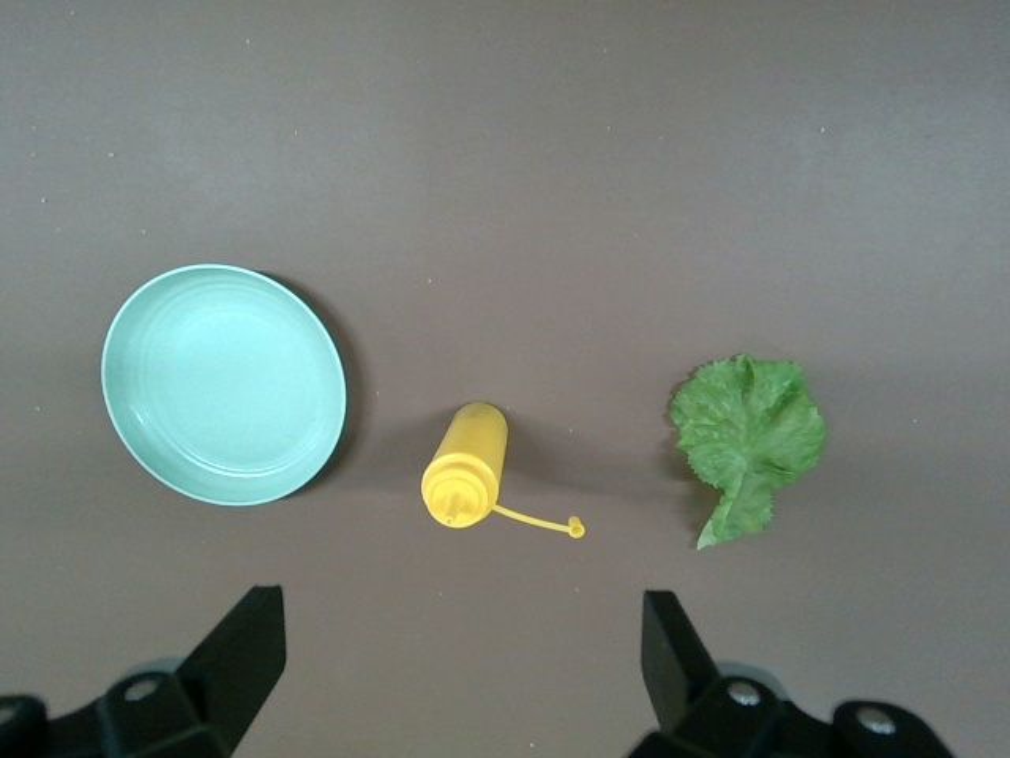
1. If the lettuce leaf is going to bump into the yellow squeeze bottle at x=461, y=482 by moving sideways, it has to move which way in the picture, left or right?
left
2. Which side of the yellow squeeze bottle at x=461, y=482, left or right, should a spoon go if it must sit between the yellow squeeze bottle at x=461, y=482 and the lettuce leaf in the picture?
right
